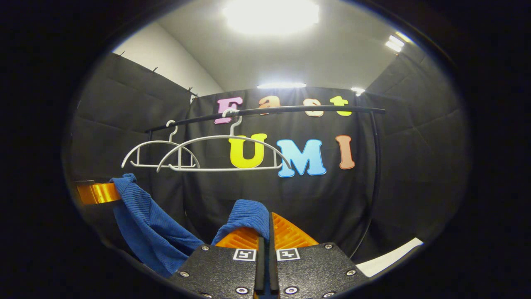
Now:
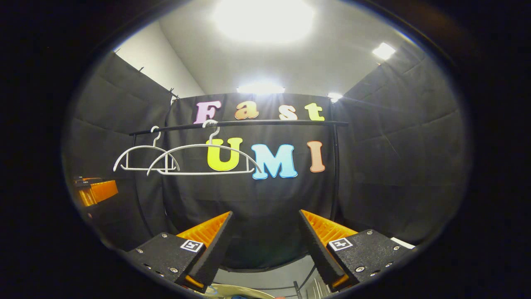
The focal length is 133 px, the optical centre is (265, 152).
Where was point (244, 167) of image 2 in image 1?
[271, 163]
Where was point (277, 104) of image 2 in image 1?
[301, 98]
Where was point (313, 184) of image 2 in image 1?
[343, 181]
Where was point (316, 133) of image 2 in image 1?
[344, 127]
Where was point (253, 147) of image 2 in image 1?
[278, 142]
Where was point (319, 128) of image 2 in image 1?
[346, 122]
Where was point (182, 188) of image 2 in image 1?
[204, 188]
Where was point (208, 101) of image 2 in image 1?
[228, 98]
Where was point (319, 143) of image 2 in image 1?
[348, 138]
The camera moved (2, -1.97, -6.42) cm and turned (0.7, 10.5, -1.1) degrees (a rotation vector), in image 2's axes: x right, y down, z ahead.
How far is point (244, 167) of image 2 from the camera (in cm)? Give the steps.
Match in image 1: (271, 163)
Lens distortion: small
Corrected for the turn = (271, 163) rotated by (-0.7, -10.5, 1.1) degrees = (246, 165)
Disparity in x = 246 - 244 = 2 px, too small to triangulate
Depth by eye ~ 96.4 cm
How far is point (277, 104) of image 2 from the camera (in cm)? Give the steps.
Match in image 1: (301, 98)
Lens distortion: too large to triangulate
Depth by eye ~ 124.1 cm
